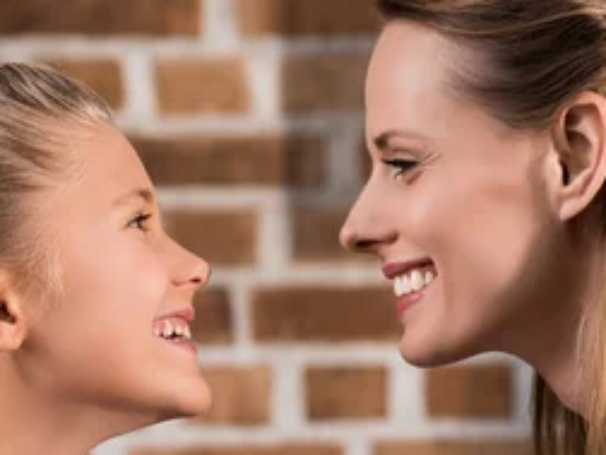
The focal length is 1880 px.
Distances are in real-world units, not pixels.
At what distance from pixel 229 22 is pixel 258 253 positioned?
285 millimetres

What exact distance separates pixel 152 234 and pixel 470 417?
35.6 inches

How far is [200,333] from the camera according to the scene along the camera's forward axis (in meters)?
2.30

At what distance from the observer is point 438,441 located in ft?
7.53

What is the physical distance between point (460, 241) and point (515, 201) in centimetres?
5

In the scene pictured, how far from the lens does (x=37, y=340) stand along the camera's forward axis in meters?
1.44

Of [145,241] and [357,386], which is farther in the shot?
[357,386]

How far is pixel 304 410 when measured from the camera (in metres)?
2.29

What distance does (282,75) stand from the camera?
2323 mm

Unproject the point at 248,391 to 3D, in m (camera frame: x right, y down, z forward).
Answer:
(-0.07, 0.20, 2.29)

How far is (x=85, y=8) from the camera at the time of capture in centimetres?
231

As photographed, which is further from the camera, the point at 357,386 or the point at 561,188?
the point at 357,386

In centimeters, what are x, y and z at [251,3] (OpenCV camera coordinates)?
(-6, -27, 233)

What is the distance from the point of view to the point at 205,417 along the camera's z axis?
2295 millimetres

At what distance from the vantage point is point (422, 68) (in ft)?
4.75

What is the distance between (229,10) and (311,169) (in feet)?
0.72

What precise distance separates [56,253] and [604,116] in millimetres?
428

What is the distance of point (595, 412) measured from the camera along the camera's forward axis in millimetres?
1330

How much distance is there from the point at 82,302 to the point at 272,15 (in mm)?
951

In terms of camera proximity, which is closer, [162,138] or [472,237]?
[472,237]

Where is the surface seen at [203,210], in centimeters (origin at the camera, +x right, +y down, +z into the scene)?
(-12, -2, 230)
